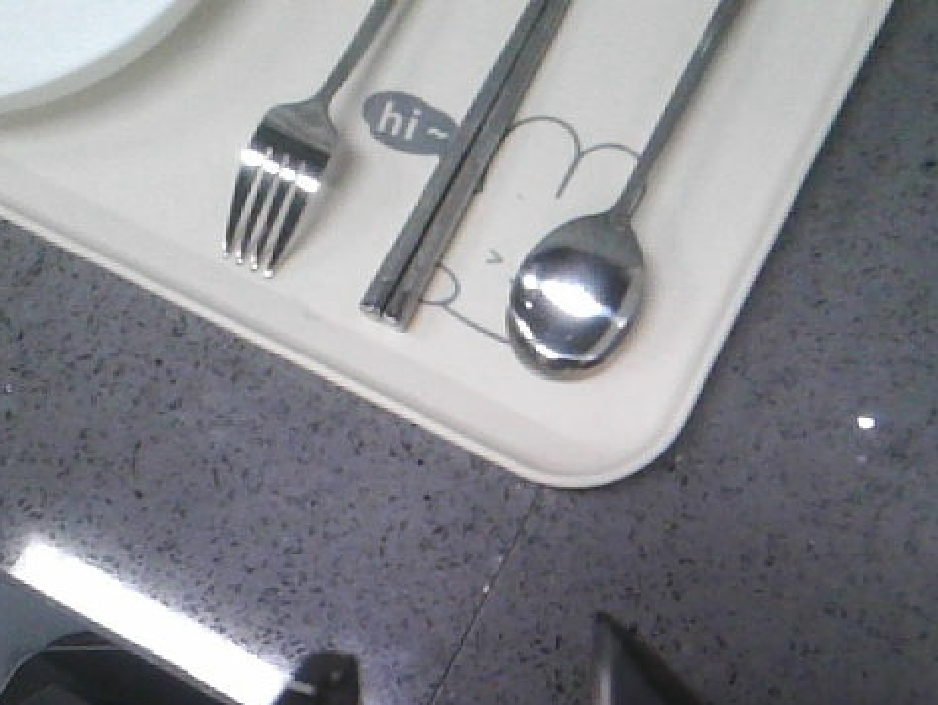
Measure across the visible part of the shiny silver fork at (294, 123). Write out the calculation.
True size ≈ 2.1 cm
Opposite edges: (268, 113), (334, 140)
Apparent size = √((334 - 268)² + (140 - 113)²) = 71 px
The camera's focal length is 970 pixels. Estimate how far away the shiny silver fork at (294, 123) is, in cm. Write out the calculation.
Distance from the camera = focal length · true size / apparent size = 970 · 2.1 / 71 = 28.7 cm
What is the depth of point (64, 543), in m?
0.279
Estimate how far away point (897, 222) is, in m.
0.290
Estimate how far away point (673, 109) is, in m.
0.297
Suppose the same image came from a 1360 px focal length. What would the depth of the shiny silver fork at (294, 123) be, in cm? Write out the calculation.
Distance from the camera = focal length · true size / apparent size = 1360 · 2.1 / 71 = 40.2 cm
